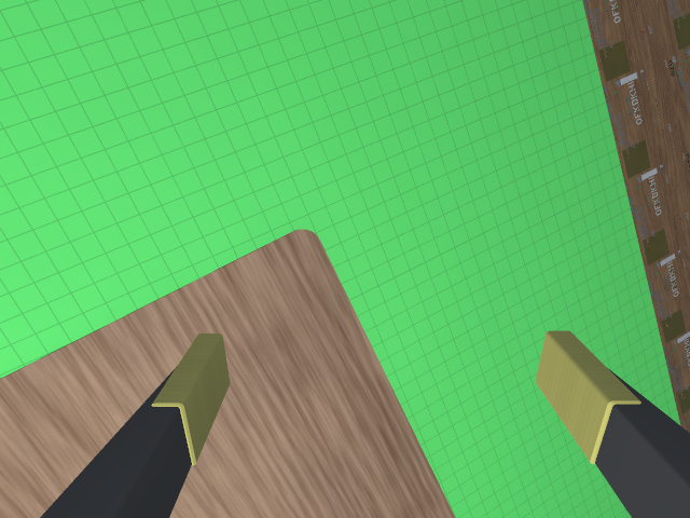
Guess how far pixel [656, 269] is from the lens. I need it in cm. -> 142.4
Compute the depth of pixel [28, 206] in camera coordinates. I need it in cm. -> 19.1
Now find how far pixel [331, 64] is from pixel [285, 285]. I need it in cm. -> 13.4
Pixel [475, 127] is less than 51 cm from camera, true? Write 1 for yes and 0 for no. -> 1
